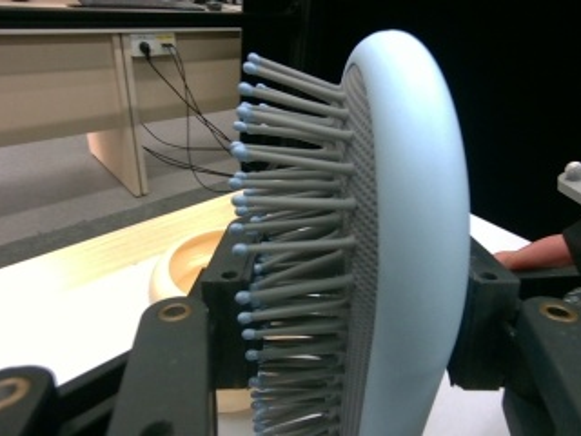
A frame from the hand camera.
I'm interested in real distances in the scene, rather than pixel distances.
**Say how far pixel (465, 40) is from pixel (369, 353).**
roughly 110.2 cm

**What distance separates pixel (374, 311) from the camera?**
roughly 6.7 cm

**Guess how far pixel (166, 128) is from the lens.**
roughly 227.6 cm

